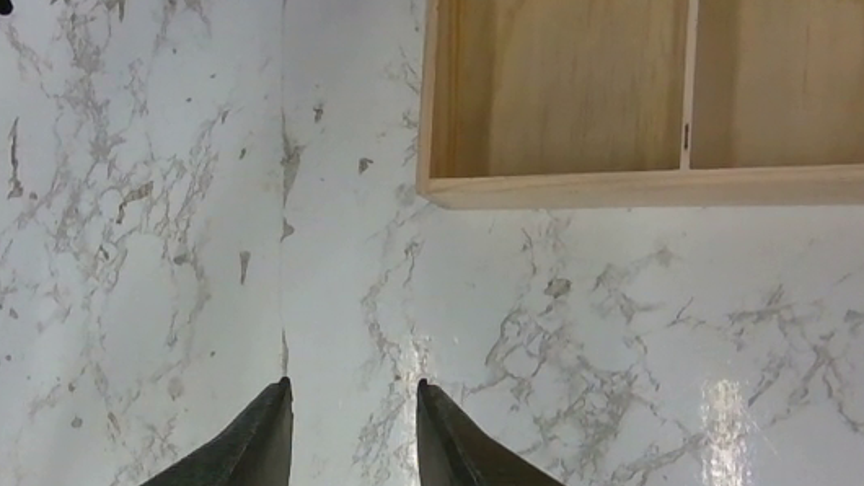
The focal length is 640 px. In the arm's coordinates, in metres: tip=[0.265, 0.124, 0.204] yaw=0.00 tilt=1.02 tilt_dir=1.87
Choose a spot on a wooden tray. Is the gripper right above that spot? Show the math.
Wooden tray: pixel (626, 62)
Going straight down, the gripper lands at: (521, 378)
Error right in the image ≈ 0.057 m
Error up in the image ≈ 0.150 m
Image right, in the arm's axes = (cos(yaw), sin(yaw)) = (cos(0.00), sin(0.00)) = (1.000, 0.000)
Image up, in the arm's axes = (-sin(yaw), cos(yaw)) = (0.000, 1.000)
Move = error right × image right + error up × image up = 0.057 × (1.000, 0.000) + 0.150 × (0.000, 1.000) = (0.057, 0.150) m
New position = tip + move = (0.265, 0.124) + (0.057, 0.150) = (0.322, 0.274) m
Distance to move = √(0.057² + 0.150²) = 0.160 m
Lined up (within 0.02 m)? 0.160 ≥ 0.02, so no
